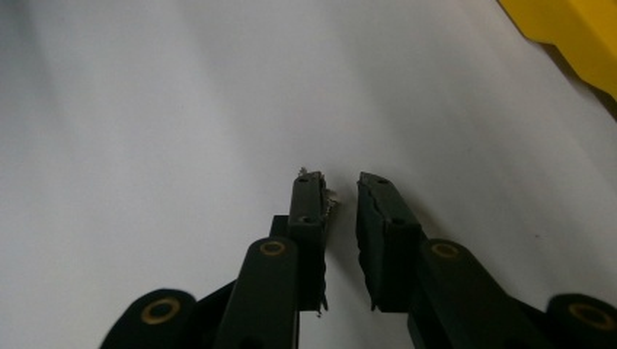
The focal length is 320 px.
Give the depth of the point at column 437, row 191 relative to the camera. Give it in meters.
Roughly 0.117 meters.
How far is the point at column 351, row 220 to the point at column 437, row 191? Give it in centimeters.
About 3.4 centimeters apart.
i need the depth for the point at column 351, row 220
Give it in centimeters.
The camera is 12.0 centimeters from the point at column 351, row 220.
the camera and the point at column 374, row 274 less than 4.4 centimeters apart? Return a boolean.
false
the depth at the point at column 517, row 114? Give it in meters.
Around 0.119 meters.
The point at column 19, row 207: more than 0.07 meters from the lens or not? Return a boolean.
true
